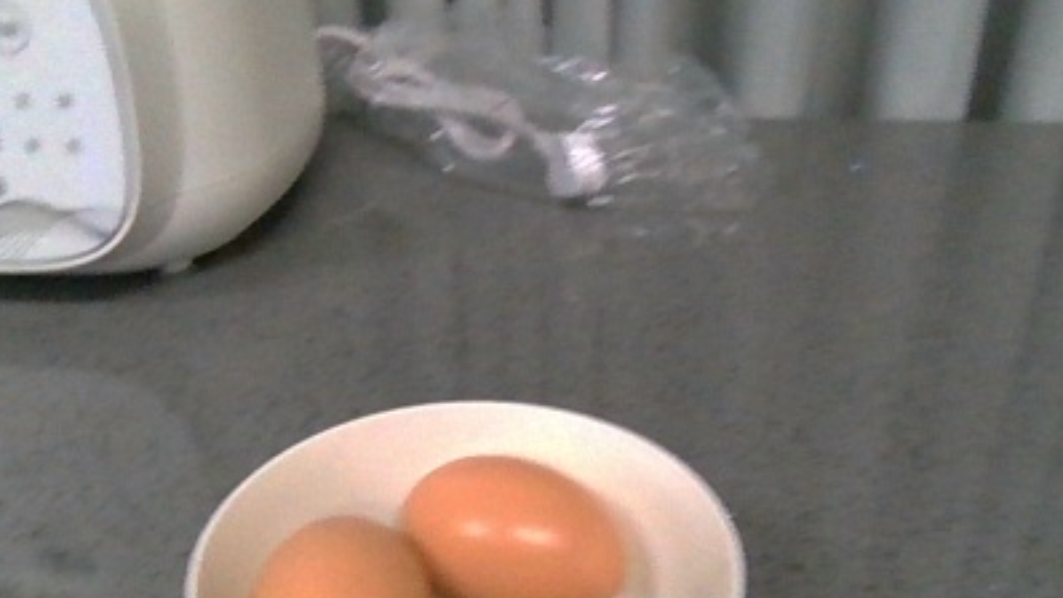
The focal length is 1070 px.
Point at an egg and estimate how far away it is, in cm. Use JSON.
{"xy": [514, 540], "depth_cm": 24.4}
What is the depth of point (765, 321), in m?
0.416
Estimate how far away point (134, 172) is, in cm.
38.3
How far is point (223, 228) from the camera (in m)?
0.435
